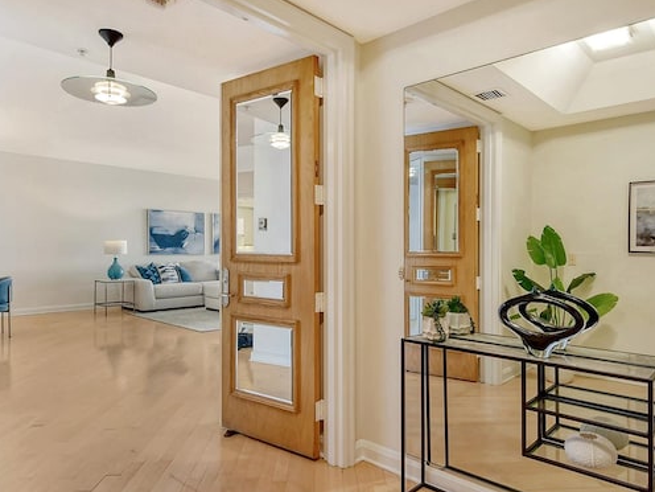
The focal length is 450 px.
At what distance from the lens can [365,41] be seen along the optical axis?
2608mm

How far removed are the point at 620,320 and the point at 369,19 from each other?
6.05 feet

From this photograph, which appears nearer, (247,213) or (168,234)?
(247,213)

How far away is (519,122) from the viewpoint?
212cm

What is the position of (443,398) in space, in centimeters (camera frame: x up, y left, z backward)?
(-84, -64, -246)

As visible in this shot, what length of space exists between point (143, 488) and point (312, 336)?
1.15m

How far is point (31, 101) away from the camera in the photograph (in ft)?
18.5

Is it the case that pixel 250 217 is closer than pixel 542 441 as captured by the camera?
No

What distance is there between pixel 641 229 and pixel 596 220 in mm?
162

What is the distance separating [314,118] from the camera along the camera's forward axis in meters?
2.58

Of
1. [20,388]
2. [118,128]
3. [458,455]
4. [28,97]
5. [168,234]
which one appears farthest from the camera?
[168,234]

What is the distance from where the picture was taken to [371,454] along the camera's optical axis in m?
2.56

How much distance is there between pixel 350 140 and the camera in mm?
2574

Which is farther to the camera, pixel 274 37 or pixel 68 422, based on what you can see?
pixel 68 422

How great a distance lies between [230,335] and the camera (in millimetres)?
3029

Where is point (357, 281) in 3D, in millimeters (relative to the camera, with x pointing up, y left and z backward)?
(-205, -174, -2639)

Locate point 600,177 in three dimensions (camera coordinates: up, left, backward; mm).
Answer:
(280, -1125, -1860)

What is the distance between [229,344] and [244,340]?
13cm

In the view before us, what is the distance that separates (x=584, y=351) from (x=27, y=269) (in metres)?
8.62

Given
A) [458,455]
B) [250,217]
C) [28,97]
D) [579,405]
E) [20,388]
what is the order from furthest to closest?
[28,97] → [20,388] → [250,217] → [458,455] → [579,405]

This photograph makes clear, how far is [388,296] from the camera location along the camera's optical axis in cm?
253

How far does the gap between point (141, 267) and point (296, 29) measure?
24.1ft

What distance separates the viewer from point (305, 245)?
2.61 metres
